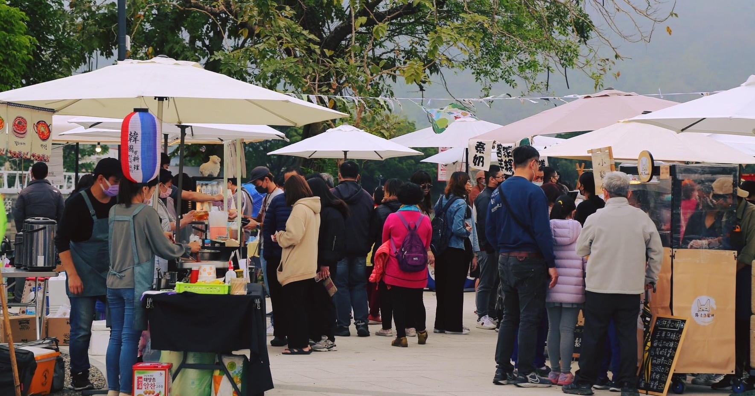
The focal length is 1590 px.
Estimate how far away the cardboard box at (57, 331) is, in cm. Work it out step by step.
Edge pixels: (60, 317), (60, 345)
Actual size ~ 29.6 cm
Size in the image = 345 - 317 = 28 px
Distance from the camera = focal length * actual size / size in the image = 1590 * 29.6 / 28 = 1680.9 cm
